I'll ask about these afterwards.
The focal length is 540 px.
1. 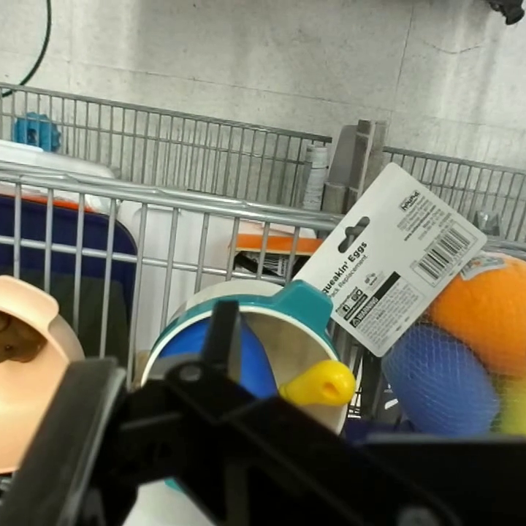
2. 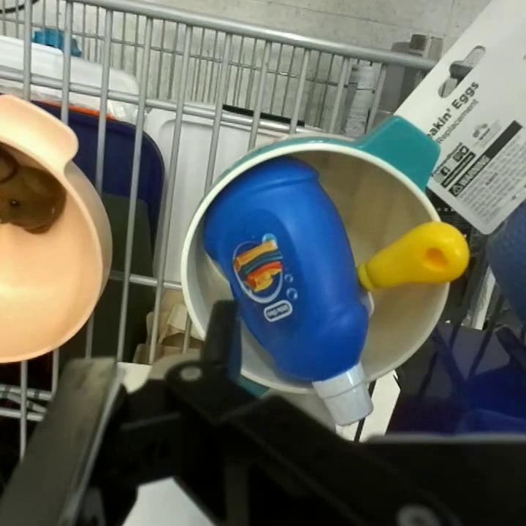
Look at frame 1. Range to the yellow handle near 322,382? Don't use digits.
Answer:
thirty-one centimetres
